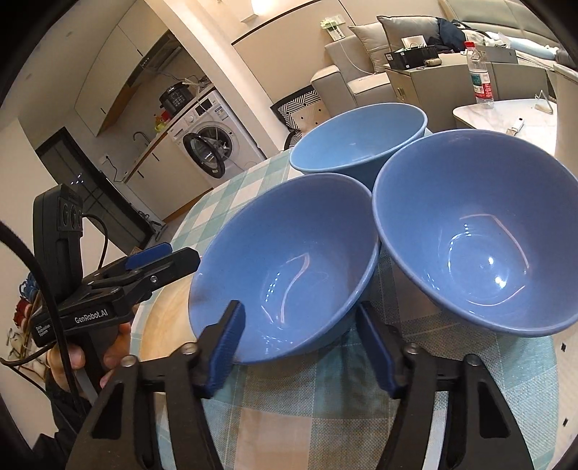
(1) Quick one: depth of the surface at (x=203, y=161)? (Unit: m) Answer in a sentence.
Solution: It's 1.65m away.
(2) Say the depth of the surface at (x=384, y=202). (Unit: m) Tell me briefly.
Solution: Maybe 0.13m.
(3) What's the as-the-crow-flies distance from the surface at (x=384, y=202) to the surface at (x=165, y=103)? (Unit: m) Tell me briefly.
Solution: ~2.10m
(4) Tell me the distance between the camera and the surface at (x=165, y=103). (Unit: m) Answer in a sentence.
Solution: I'd estimate 1.33m.
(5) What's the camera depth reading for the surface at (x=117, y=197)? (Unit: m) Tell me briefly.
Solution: About 1.94m.
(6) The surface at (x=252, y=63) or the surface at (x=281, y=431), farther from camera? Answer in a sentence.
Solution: The surface at (x=252, y=63) is more distant.
